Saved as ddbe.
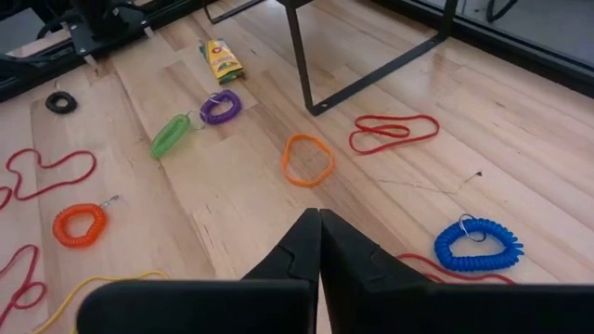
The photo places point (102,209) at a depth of 31.1 cm.
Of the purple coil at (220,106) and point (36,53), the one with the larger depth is point (36,53).
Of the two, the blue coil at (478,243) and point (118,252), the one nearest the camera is the blue coil at (478,243).
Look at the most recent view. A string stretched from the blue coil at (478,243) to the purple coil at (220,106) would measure 31.0 cm.
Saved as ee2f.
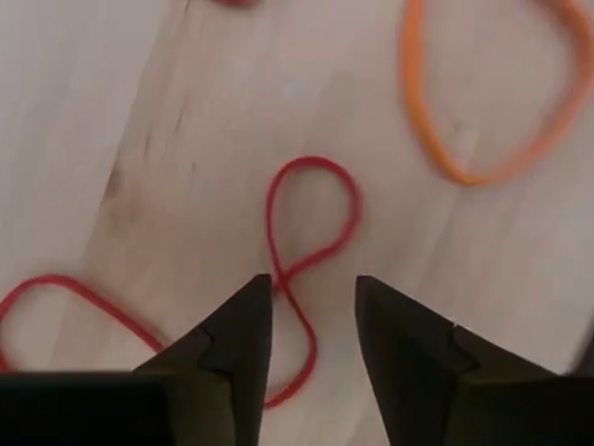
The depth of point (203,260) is 11.0 cm.
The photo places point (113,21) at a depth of 10.0 cm.
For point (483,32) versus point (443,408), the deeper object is point (483,32).
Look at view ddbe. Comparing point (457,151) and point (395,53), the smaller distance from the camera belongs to point (457,151).
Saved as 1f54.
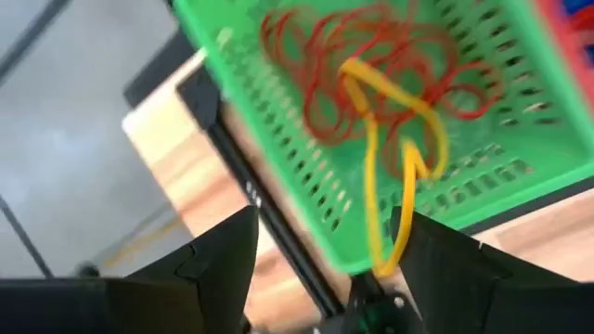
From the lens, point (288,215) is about 34.7 cm away.
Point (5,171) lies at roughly 172.2 cm from the camera.
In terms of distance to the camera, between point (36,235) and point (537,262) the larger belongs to point (36,235).
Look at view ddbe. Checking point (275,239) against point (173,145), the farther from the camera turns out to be point (173,145).
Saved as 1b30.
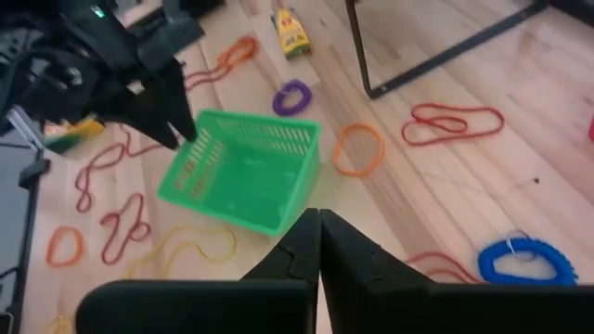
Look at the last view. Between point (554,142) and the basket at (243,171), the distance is 30.7 cm.
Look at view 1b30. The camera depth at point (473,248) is 24.6 cm.
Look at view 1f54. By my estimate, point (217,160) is 36.1 cm from the camera.
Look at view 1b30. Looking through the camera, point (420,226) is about 26.7 cm away.
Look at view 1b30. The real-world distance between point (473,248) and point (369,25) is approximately 30.7 cm.
